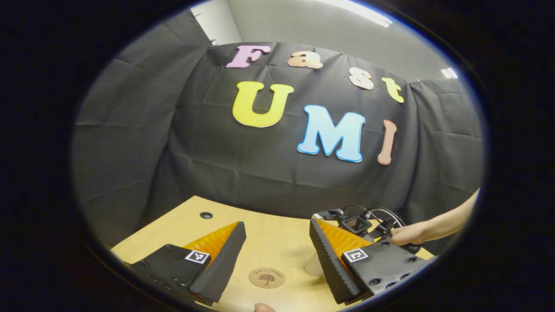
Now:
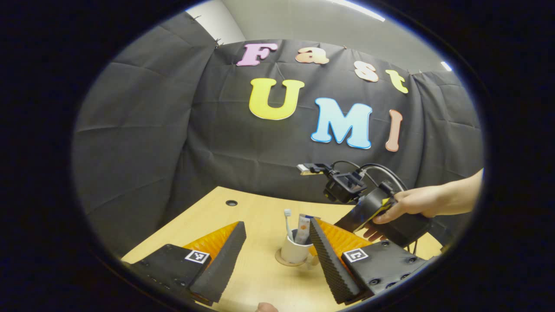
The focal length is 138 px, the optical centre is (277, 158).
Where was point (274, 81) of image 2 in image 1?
[261, 85]
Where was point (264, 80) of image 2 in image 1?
[251, 83]
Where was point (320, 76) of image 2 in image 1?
[311, 82]
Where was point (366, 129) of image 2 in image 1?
[358, 141]
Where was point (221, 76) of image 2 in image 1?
[209, 78]
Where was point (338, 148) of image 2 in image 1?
[326, 161]
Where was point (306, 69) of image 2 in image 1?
[297, 74]
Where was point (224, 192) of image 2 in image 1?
[199, 202]
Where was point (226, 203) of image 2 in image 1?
[200, 215]
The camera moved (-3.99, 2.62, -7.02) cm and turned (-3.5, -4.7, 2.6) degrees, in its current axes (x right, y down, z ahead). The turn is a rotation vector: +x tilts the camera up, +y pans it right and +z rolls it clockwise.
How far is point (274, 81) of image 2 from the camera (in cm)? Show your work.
Same point in image 1: (261, 85)
Lens distortion: too large to triangulate
Depth ≈ 82.6 cm
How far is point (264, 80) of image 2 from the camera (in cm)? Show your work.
Same point in image 1: (251, 83)
Lens distortion: too large to triangulate
Depth ≈ 83.2 cm
